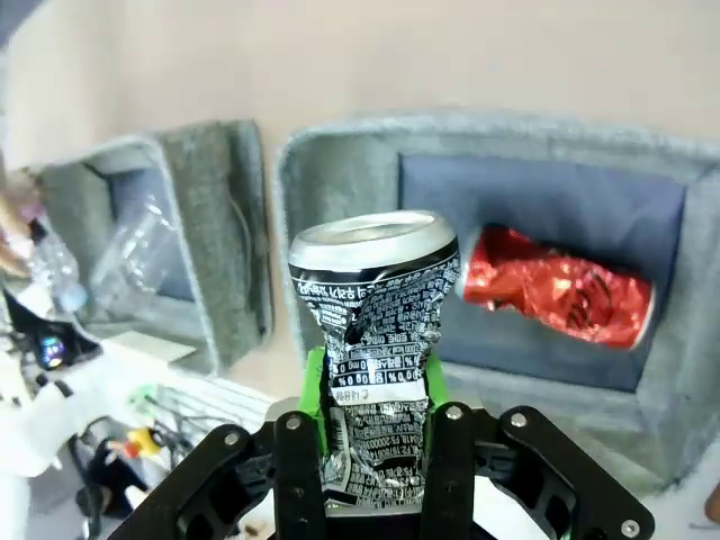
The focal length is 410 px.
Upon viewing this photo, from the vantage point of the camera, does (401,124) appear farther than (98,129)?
No

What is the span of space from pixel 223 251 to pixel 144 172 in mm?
195

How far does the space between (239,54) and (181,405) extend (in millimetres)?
697

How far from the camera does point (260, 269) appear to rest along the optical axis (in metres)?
0.37

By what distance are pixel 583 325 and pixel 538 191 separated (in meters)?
0.09

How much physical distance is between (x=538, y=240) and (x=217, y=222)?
0.794ft

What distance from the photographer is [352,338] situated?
0.12m

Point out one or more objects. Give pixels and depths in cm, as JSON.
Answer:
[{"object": "crushed red can", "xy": [557, 288], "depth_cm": 23.2}, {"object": "grey basket", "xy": [295, 215], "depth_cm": 24.2}]

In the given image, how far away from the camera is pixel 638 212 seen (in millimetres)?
226

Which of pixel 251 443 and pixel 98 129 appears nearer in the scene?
pixel 251 443

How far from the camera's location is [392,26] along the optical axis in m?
0.27

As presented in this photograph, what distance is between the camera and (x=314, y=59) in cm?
30.1

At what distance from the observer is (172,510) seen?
0.265 feet

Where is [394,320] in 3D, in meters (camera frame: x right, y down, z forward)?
(0.010, 0.012, 0.118)

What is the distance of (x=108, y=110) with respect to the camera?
0.43 m

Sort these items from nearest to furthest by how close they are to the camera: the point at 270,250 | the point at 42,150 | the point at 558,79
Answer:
the point at 558,79, the point at 270,250, the point at 42,150

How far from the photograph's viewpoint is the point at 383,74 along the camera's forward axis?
0.28 meters

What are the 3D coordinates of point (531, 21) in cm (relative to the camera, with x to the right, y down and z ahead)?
(11.8, -17.6, 22.6)
